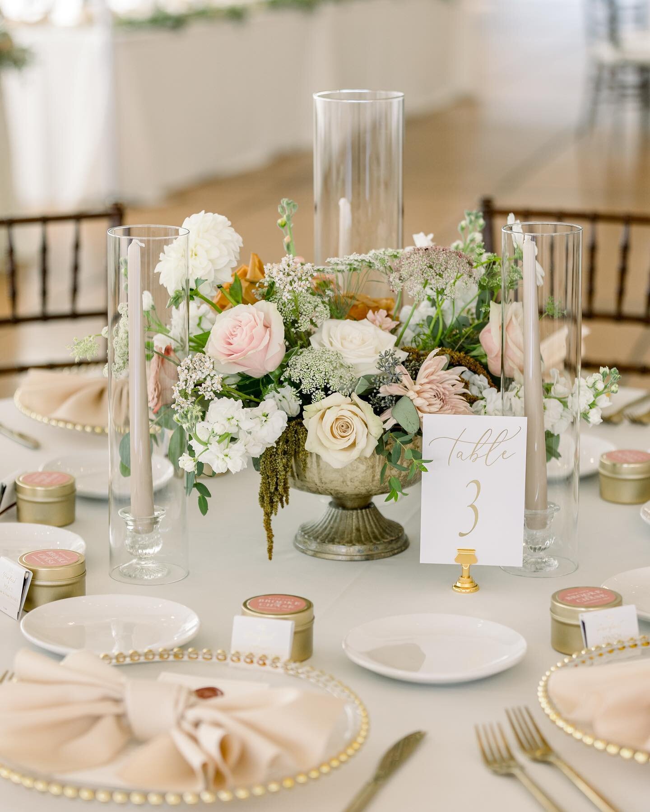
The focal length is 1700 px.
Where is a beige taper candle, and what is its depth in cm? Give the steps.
Location: (139, 396)
Edges: (134, 239), (141, 532)
Apparent size = √((141 - 134)² + (532 - 239)²) = 293 px
True size ≈ 30.2 cm
Depth = focal length × true size / apparent size = 1700 × 30.2 / 293 = 175.2 cm
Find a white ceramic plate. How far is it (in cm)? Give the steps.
Location: (434, 647)
Edges: (343, 646), (525, 649)
Apparent size = √((525 - 343)² + (649 - 646)²) = 182 px
True size ≈ 17.1 cm
Depth = focal length × true size / apparent size = 1700 × 17.1 / 182 = 159.7 cm
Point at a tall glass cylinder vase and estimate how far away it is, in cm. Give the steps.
Location: (145, 406)
Edges: (145, 226), (147, 584)
Apparent size = √((147 - 145)² + (584 - 226)²) = 358 px
True size ≈ 37.2 cm
Depth = focal length × true size / apparent size = 1700 × 37.2 / 358 = 176.6 cm
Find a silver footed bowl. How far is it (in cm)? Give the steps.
Location: (349, 508)
Edges: (346, 466), (356, 560)
Apparent size = √((356 - 346)² + (560 - 466)²) = 95 px
True size ≈ 10.3 cm
Depth = focal length × true size / apparent size = 1700 × 10.3 / 95 = 184.3 cm
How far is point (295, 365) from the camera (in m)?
1.739
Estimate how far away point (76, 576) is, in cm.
170.8
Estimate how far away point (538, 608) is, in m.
1.724
